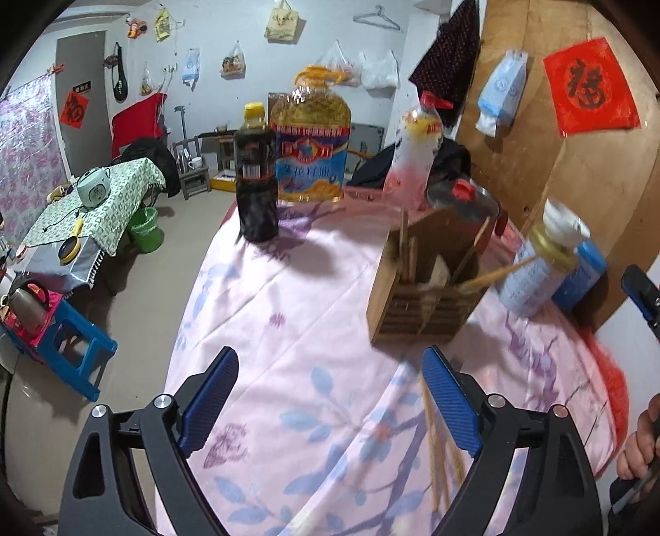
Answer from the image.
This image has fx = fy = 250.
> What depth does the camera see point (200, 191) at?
Close to 201 cm.
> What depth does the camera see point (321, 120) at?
Close to 41 cm.
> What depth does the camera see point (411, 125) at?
Close to 44 cm.
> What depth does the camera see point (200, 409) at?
Close to 7 cm.
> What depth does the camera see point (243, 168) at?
Close to 38 cm.
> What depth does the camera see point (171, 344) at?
Close to 105 cm.
